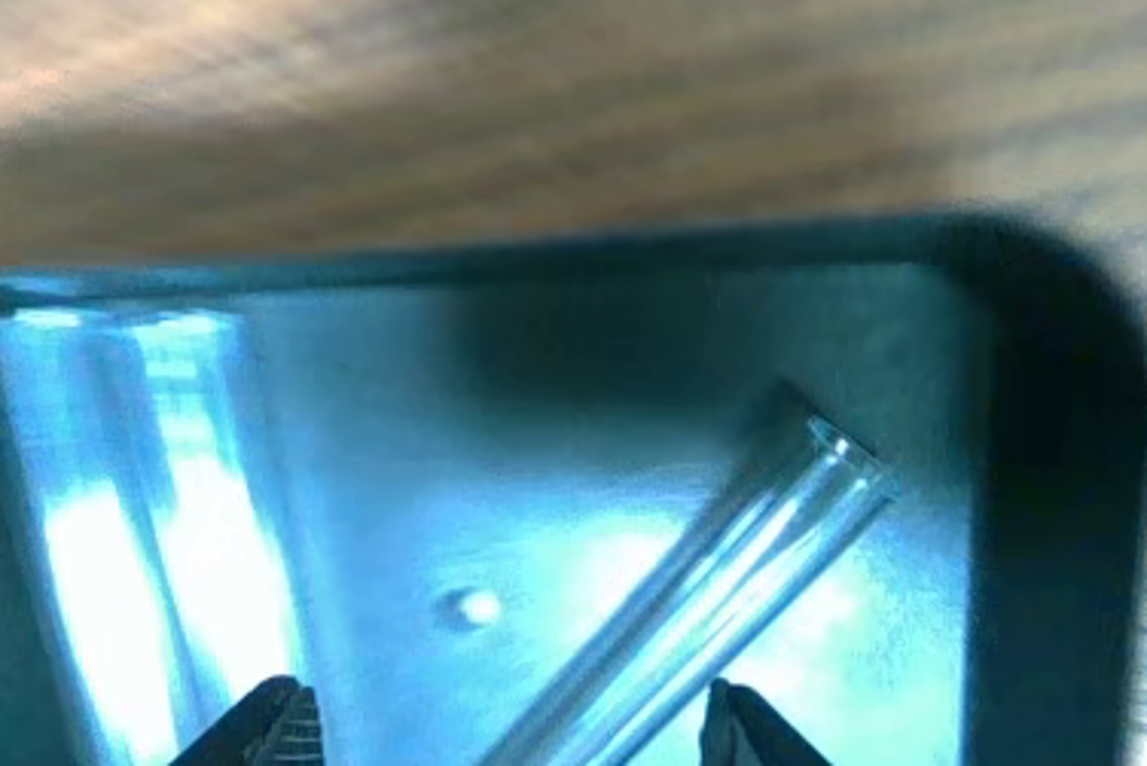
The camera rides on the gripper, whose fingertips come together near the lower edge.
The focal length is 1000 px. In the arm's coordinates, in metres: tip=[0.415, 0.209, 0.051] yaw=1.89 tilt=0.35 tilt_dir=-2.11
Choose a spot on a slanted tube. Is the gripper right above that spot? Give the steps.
Slanted tube: at (669, 633)
Spot straight below the gripper: (610, 526)
Gap right in the image ≈ 0.011 m
Gap up in the image ≈ -0.017 m
Image right, in the arm's axes = (cos(yaw), sin(yaw)) = (cos(1.89), sin(1.89)) = (-0.314, 0.949)
Image up, in the arm's axes = (-sin(yaw), cos(yaw)) = (-0.949, -0.314)
Move = gap right × image right + gap up × image up = 0.011 × (-0.314, 0.949) + (-0.017) × (-0.949, -0.314) = (0.013, 0.016) m
Goal = tip + move = (0.415, 0.209) + (0.013, 0.016) = (0.428, 0.225) m
Length of the move = √(0.013² + 0.016²) = 0.021 m
Lined up (within 0.02 m)? 0.021 ≥ 0.02, so no
